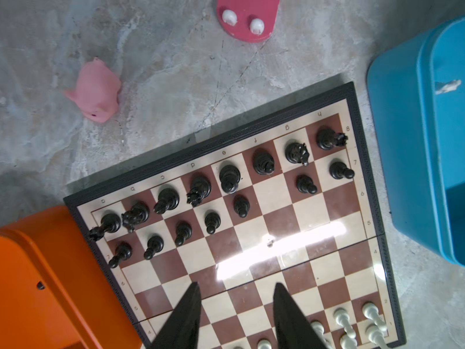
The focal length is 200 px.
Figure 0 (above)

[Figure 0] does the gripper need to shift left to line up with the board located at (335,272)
nope

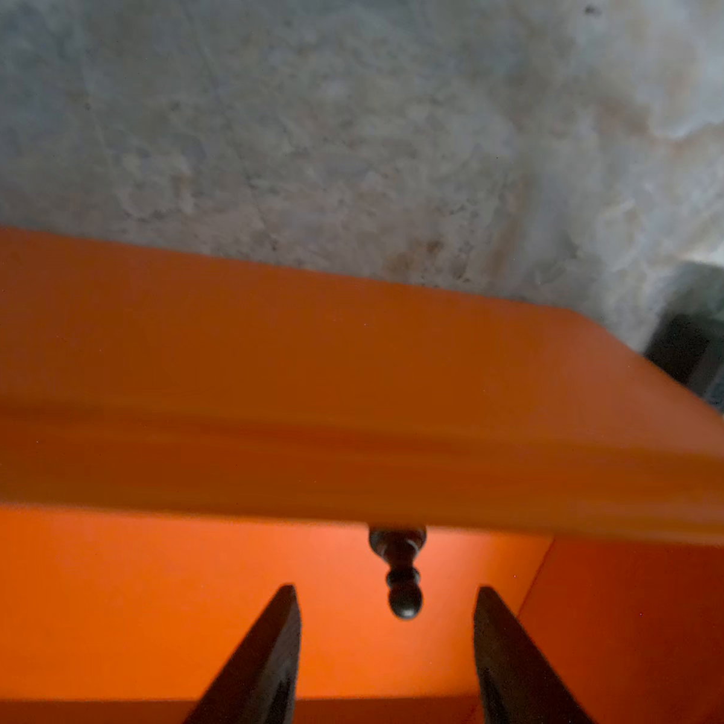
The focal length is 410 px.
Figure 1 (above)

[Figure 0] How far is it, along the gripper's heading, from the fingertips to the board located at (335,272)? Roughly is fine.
8 cm

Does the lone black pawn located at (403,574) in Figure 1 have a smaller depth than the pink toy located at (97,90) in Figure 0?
yep

